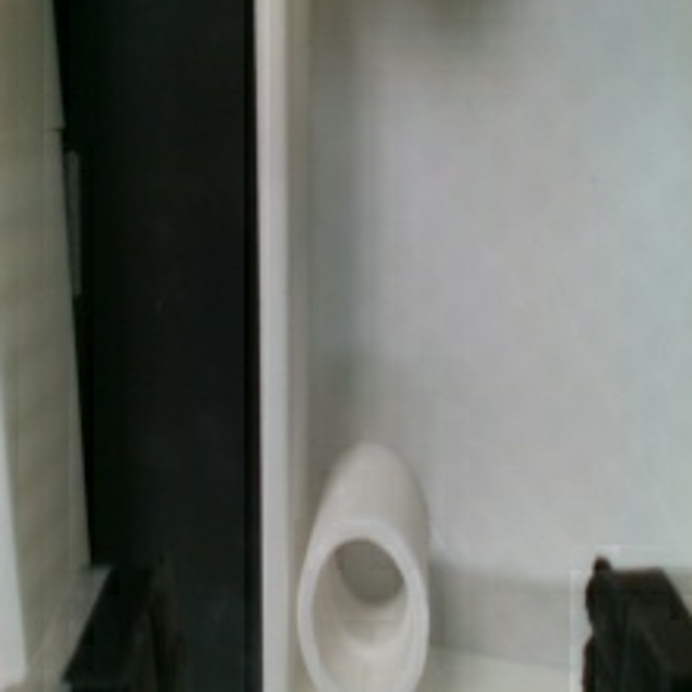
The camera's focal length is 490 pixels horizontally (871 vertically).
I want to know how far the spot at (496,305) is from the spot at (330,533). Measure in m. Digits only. 0.056
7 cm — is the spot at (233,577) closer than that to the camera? no
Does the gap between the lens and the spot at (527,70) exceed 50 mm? yes
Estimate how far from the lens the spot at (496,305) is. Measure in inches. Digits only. 5.2
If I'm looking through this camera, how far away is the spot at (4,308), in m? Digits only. 0.126
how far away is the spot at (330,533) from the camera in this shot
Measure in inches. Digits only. 4.7
